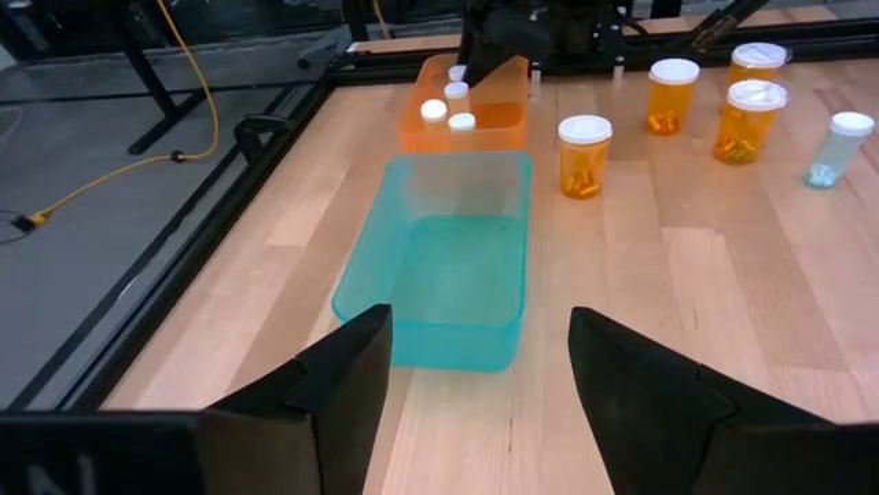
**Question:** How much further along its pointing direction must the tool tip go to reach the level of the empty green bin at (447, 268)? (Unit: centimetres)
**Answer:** Roughly 26.7 centimeters.

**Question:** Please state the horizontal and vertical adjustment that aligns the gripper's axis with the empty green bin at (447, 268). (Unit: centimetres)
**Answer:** 0.8 centimeters to the left, 9.2 centimeters down.

